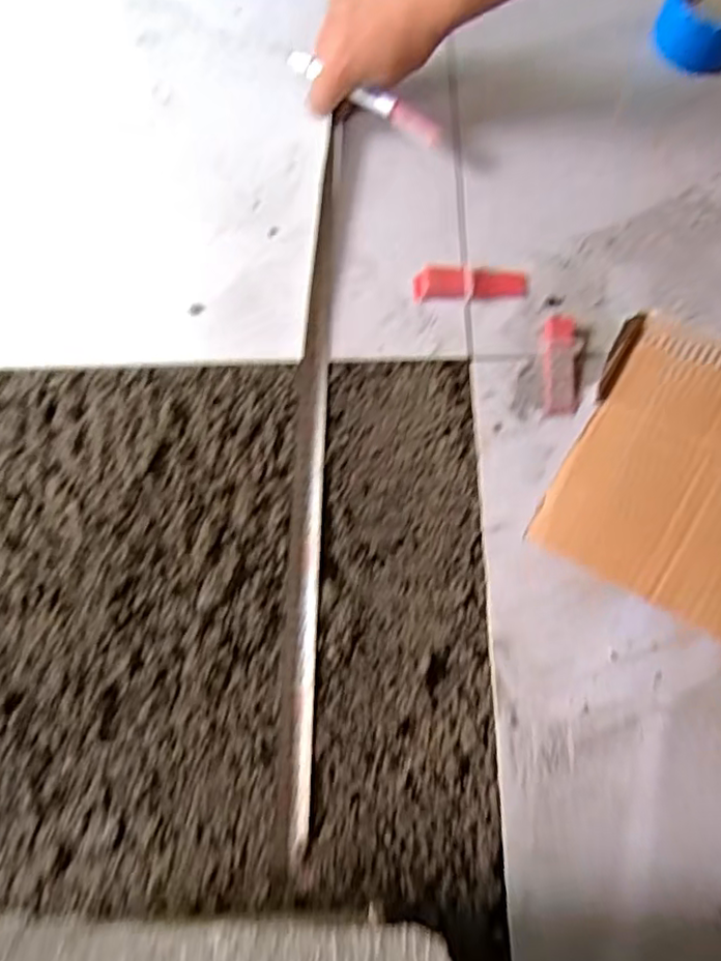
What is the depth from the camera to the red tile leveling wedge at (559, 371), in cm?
50.9
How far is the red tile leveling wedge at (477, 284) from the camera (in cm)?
52.7
